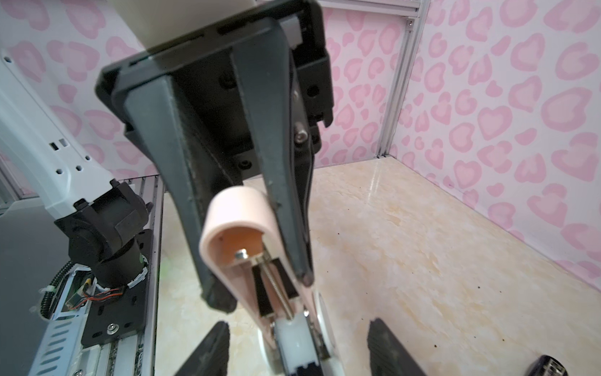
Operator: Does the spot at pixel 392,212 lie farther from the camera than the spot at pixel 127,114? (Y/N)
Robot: Y
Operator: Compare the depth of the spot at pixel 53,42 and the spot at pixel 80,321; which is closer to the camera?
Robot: spot at pixel 80,321
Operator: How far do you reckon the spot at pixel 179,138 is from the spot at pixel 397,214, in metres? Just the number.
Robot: 0.566
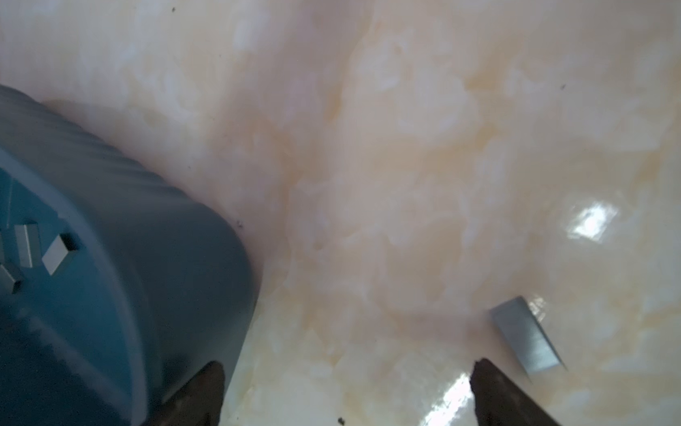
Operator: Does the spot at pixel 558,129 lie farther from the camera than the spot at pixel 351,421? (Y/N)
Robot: N
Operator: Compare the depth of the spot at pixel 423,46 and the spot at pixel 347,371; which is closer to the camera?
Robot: spot at pixel 423,46
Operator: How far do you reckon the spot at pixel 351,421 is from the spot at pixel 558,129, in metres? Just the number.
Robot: 0.143
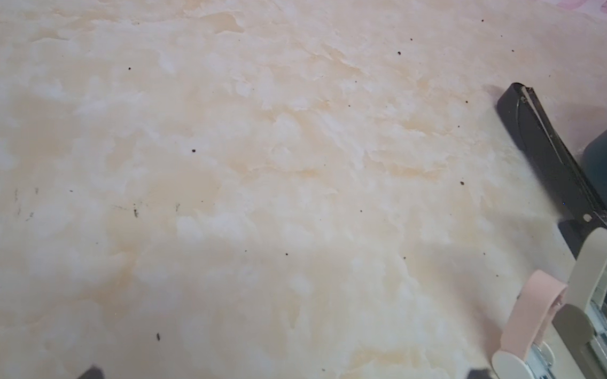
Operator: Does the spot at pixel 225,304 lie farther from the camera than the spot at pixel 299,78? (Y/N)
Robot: N
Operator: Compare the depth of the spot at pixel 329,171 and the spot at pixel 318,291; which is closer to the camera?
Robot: spot at pixel 318,291
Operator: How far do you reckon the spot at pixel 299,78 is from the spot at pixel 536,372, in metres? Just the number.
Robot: 0.273
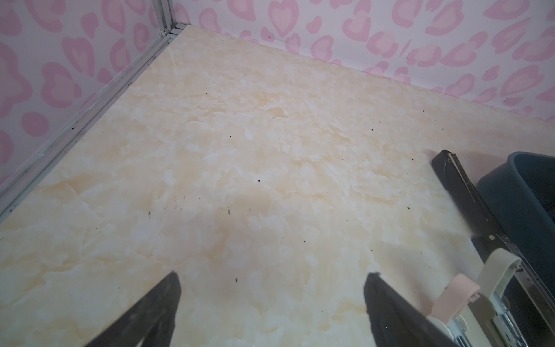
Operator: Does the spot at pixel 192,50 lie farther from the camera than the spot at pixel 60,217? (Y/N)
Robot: Y
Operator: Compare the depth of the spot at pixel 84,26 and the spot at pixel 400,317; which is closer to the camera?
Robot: spot at pixel 400,317
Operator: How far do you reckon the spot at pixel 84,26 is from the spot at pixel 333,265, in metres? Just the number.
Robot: 0.531
